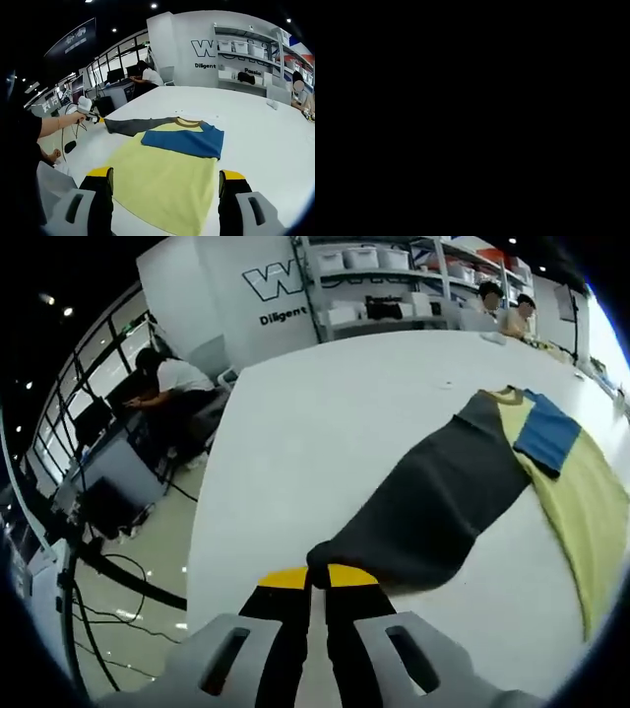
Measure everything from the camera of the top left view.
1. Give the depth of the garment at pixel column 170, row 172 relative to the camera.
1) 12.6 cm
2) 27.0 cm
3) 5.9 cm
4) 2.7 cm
2
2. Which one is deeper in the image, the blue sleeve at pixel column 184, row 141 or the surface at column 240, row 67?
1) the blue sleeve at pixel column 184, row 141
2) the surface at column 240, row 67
2
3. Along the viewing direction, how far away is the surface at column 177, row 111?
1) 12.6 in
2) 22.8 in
2
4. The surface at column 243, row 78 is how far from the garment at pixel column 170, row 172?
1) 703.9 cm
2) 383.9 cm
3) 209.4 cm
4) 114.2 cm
3
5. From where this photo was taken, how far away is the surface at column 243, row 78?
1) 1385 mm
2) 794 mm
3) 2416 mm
1
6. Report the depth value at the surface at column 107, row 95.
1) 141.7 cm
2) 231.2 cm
2
